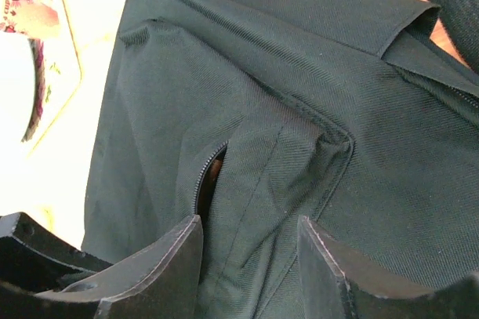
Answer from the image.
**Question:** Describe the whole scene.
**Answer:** A dark fabric item with folds and seams is spread over a pale surface. A partly open zip shows near the middle, and dark gripper fingers reach in from the bottom edge. Parts of other items show at the upper left and upper right.

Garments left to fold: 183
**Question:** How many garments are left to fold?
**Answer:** 183 garments

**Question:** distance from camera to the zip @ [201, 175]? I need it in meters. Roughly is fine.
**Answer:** 0.21

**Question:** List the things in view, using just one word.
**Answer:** Clothing

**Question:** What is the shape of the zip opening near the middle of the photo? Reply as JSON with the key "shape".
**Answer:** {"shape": "curved"}

